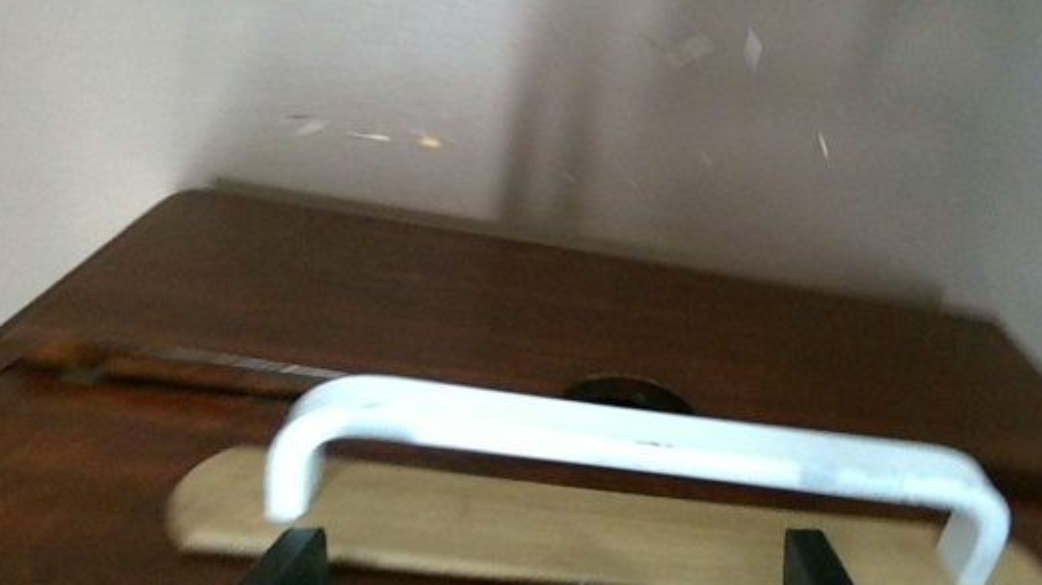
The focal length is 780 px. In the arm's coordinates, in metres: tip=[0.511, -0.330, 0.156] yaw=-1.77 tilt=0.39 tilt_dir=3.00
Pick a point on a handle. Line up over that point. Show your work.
Handle: at (554, 579)
Going straight down, the gripper lands at: (558, 508)
Error right in the image: about -0.001 m
Error up in the image: about -0.005 m
Image right, in the arm's axes = (cos(yaw), sin(yaw)) = (cos(-1.77), sin(-1.77)) = (-0.198, -0.980)
Image up, in the arm's axes = (-sin(yaw), cos(yaw)) = (0.980, -0.198)
Move = error right * image right + error up * image up = -0.001 * (-0.198, -0.980) + (-0.005) * (0.980, -0.198) = (-0.005, 0.002) m
Goal = tip + move = (0.511, -0.330) + (-0.005, 0.002) = (0.506, -0.328) m
Distance to move = sqrt((-0.005)^2 + 0.002^2) = 0.005 m
Lined up to begin with (within 0.02 m)? 0.005 < 0.02, so yes
